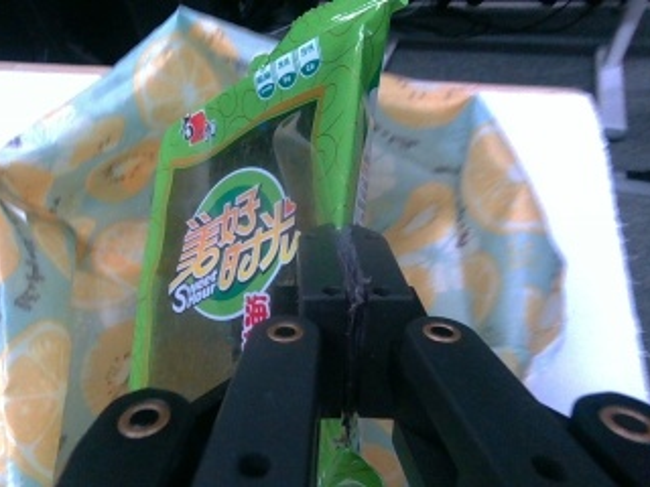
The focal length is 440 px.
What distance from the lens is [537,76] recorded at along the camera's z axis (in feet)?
5.209

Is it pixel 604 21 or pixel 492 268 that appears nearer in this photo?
pixel 492 268

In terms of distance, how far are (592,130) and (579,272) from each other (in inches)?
5.41

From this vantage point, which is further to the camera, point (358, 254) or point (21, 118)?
point (21, 118)

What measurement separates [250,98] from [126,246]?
12.2cm

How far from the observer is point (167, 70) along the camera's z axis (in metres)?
0.188

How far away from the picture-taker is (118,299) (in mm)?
210

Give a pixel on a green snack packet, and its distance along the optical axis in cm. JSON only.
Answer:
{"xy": [256, 218], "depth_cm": 13.0}

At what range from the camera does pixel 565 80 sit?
1560mm

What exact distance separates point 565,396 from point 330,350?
7.13 inches

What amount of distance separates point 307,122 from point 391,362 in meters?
0.070

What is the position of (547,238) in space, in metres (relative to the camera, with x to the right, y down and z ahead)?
(0.085, -0.002, 0.175)

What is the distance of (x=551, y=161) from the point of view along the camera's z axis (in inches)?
12.52

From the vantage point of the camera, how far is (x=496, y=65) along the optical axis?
5.437 ft

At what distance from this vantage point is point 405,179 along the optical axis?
22.5 centimetres

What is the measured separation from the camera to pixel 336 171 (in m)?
0.107

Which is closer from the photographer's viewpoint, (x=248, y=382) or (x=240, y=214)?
(x=248, y=382)

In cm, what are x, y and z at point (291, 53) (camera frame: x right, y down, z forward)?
(-1.0, -5.5, 12.7)
